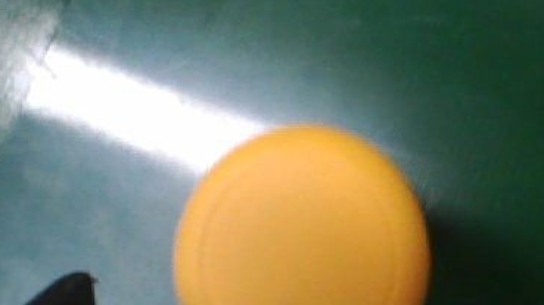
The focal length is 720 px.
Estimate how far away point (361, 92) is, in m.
0.184
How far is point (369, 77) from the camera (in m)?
0.185
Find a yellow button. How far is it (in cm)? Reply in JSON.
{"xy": [302, 249], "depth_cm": 11.9}
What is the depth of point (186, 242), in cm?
12.3
